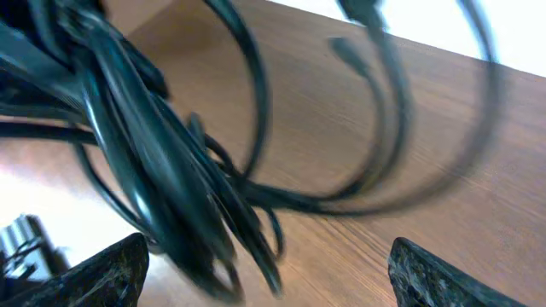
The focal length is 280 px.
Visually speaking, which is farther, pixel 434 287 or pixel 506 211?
pixel 506 211

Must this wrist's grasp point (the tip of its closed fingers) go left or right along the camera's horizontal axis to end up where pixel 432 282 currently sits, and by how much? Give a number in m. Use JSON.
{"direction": "right", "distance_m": 0.043}

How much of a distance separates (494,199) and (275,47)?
1.653 ft

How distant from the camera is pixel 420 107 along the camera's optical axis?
468 mm

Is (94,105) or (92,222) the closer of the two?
(94,105)

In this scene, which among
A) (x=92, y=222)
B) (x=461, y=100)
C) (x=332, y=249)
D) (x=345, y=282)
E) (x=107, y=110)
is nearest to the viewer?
(x=107, y=110)

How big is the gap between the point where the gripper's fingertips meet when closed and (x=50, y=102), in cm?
9.3

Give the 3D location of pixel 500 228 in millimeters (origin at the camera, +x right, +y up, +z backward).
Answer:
(290, -97, -347)

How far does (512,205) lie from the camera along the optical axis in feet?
1.174

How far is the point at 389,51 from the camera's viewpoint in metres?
0.555

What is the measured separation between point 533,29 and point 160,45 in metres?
0.793

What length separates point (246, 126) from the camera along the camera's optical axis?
1.754 ft

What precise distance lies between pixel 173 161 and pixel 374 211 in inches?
14.95

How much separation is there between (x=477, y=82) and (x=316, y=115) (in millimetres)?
277

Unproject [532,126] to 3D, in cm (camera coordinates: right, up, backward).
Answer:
(38.8, 3.8, -40.7)

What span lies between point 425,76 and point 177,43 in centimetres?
61.6

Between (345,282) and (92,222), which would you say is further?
(92,222)

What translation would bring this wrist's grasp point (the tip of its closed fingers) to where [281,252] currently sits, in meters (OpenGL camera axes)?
(0.015, -0.108, -0.297)

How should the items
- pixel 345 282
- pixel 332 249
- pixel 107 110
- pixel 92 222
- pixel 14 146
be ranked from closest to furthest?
1. pixel 107 110
2. pixel 345 282
3. pixel 332 249
4. pixel 92 222
5. pixel 14 146

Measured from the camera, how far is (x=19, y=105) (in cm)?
10.0

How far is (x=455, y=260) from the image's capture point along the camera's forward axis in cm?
34.0

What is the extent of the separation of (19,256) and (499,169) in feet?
2.497

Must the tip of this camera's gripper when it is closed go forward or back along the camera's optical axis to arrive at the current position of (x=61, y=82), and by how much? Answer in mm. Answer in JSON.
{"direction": "back", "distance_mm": 17}

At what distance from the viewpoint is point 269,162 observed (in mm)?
479

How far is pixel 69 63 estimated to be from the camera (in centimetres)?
7.8

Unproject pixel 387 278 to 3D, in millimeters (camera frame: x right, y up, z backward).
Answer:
(147, -159, -346)

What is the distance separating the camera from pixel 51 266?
453 millimetres
